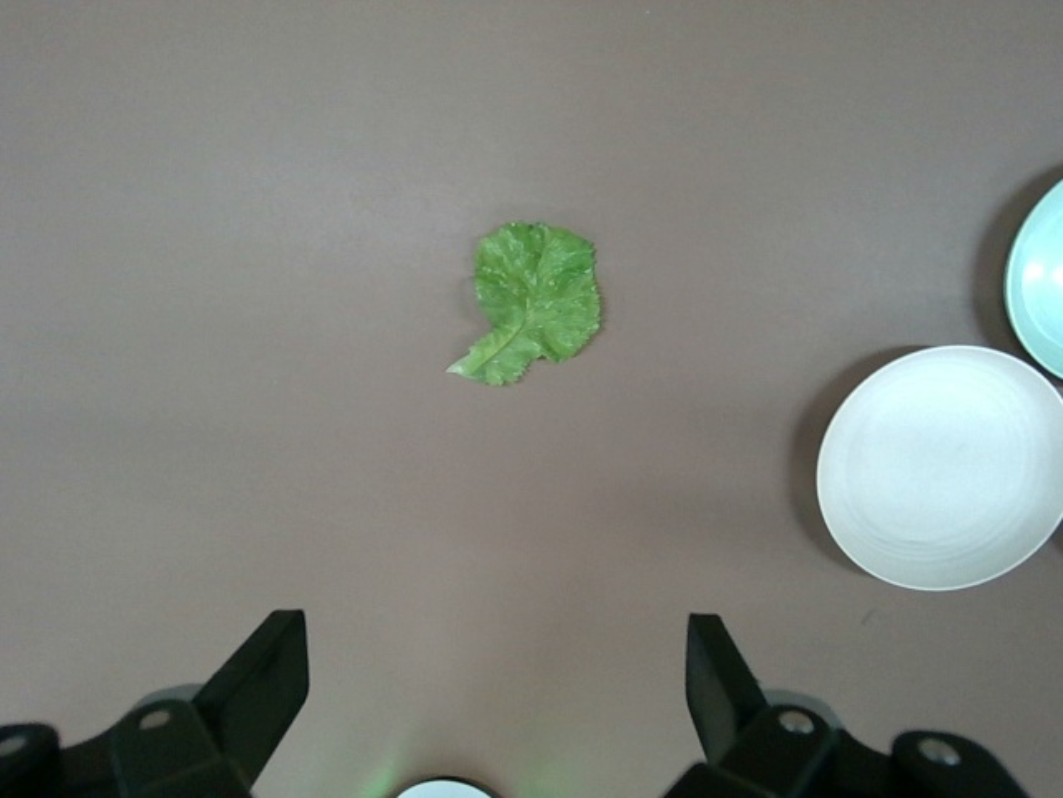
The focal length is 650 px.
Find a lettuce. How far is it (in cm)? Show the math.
Location: (537, 290)
Edges: (515, 380), (552, 227)
Size in the image = √((552 − 515)² + (380 − 227)²) = 157 px
Actual size ≈ 14.3 cm
Depth = focal length × actual size / size in the image = 650 × 14.3 / 157 = 59.2 cm
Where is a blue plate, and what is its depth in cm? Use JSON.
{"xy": [1035, 265], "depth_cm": 54.8}
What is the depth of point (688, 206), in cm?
56.9
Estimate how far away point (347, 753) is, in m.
0.686
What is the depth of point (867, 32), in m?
0.535
